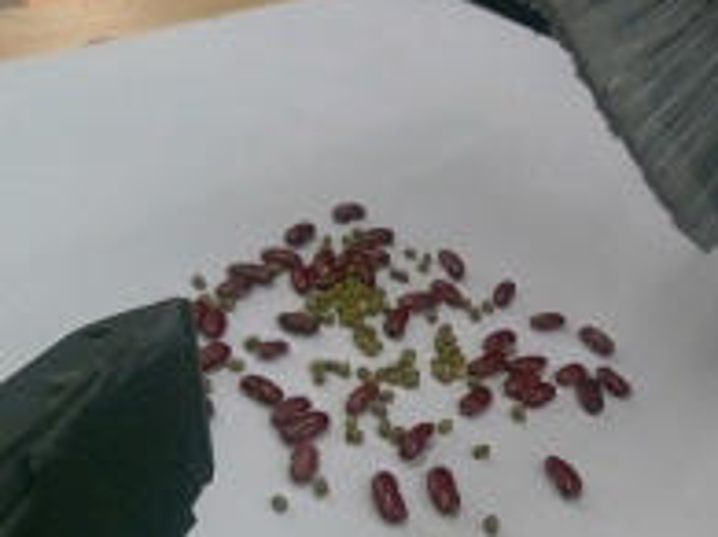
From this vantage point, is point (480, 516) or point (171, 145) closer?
point (480, 516)

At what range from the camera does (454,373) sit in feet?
0.93

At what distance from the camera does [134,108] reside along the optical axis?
0.42m

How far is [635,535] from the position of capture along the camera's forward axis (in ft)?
0.76

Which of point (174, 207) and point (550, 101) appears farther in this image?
point (550, 101)

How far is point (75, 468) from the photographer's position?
7.1 cm

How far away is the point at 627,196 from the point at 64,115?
0.28 metres

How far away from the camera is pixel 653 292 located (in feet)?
1.12

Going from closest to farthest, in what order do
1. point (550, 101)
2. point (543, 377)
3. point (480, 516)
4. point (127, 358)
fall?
point (127, 358), point (480, 516), point (543, 377), point (550, 101)

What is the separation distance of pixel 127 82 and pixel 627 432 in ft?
1.01

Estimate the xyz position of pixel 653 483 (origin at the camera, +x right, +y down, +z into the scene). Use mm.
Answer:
(97, 71, 249)

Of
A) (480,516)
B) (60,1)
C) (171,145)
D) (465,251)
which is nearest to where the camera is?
(480,516)

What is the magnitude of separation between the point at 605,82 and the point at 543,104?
0.901ft

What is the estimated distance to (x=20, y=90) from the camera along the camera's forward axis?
418mm

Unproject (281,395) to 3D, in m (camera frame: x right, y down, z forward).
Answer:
(-0.024, 0.041, 0.265)

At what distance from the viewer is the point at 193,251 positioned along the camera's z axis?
0.33 m

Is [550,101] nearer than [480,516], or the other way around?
[480,516]

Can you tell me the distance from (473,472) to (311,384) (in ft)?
0.21

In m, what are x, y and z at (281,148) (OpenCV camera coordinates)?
(-0.035, -0.057, 0.403)

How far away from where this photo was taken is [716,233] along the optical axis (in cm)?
25.1

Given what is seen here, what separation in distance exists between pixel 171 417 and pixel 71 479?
0.02 m

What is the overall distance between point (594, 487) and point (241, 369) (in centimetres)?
12.3

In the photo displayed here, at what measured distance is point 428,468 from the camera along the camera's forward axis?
248 millimetres
